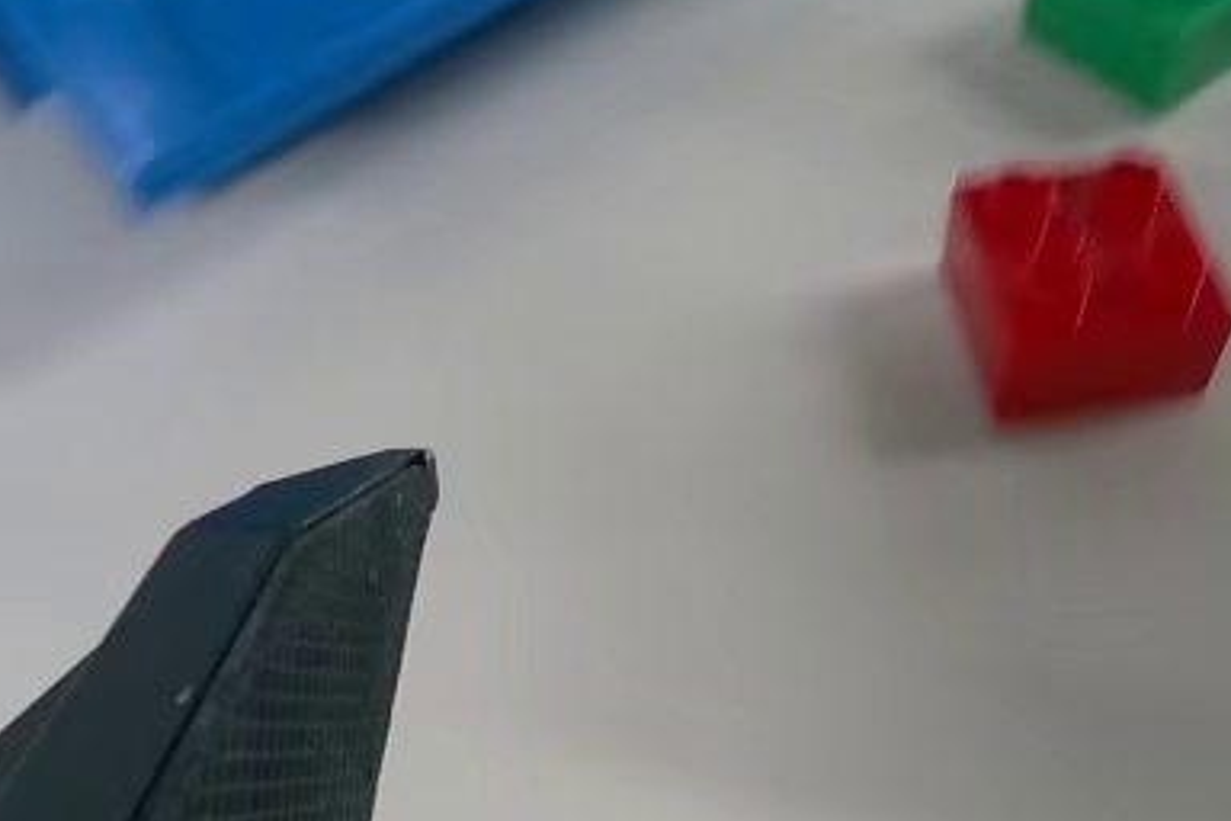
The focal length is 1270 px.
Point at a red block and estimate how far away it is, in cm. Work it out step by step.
Position in the image: (1094, 303)
Opposite edges: (956, 307), (1211, 261)
Apparent size = sqrt((1211 - 956)^2 + (307 - 261)^2) = 259 px
Physical size: about 3.7 cm
Depth = focal length * physical size / apparent size = 1270 * 3.7 / 259 = 18.1 cm
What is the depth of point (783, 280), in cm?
19.8
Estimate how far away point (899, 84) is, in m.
0.227
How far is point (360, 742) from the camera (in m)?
0.085
